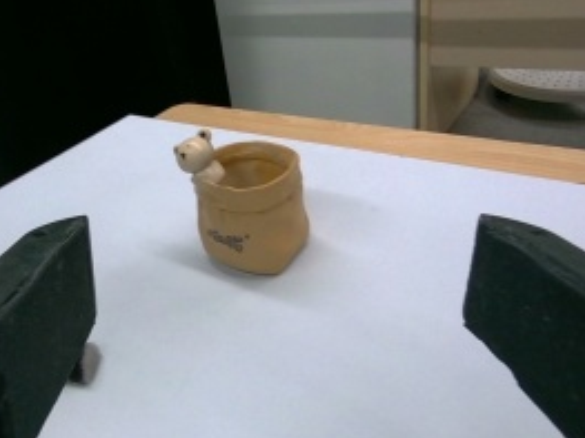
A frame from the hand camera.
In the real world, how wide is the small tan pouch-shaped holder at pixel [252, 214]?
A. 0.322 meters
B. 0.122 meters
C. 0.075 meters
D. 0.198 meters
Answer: C
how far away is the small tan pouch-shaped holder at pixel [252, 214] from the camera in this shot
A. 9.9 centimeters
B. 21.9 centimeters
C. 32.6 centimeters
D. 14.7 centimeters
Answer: C
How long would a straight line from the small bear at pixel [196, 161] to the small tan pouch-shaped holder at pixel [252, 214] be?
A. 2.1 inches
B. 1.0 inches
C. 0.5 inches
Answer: A
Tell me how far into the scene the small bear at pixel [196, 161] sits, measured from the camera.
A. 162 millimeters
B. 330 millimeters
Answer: B
